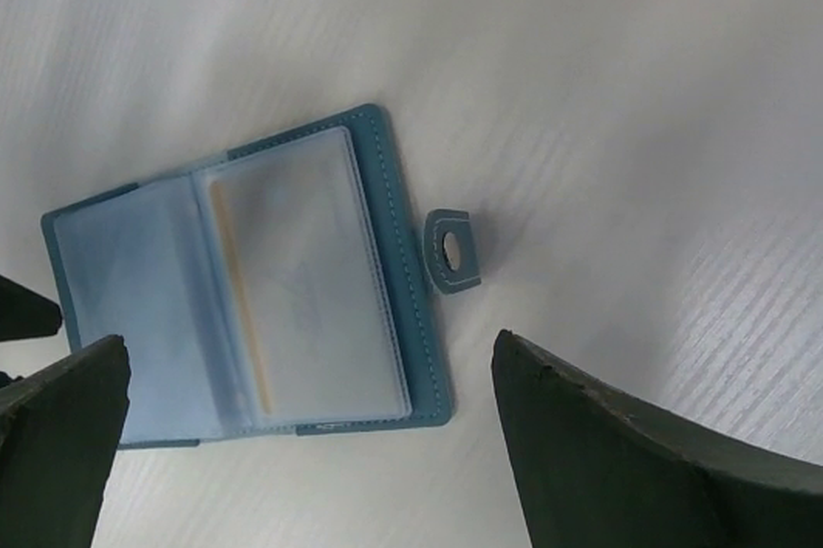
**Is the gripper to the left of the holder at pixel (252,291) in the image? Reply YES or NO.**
NO

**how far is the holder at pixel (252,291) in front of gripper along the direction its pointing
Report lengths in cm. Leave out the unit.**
4.9

